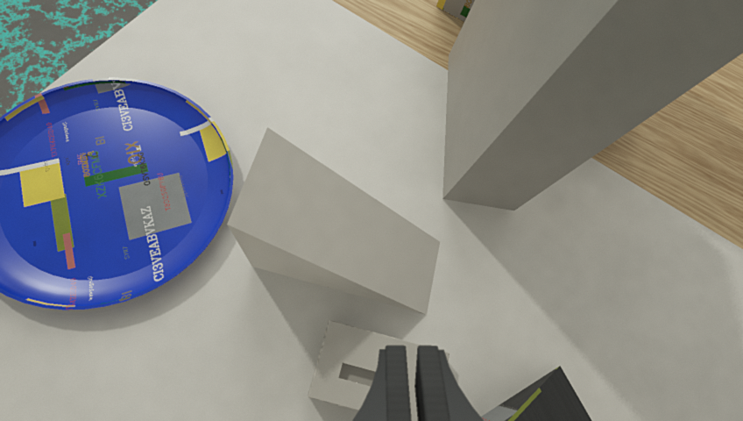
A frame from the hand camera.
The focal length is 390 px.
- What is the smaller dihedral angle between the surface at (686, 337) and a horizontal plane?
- 0°.
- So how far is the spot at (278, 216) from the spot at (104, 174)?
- 159 mm.
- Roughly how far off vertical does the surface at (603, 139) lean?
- 0°.
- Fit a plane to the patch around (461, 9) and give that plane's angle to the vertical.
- 0°.
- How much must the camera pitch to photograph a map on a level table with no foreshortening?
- 22°.
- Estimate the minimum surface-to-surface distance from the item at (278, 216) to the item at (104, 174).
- 27 mm.
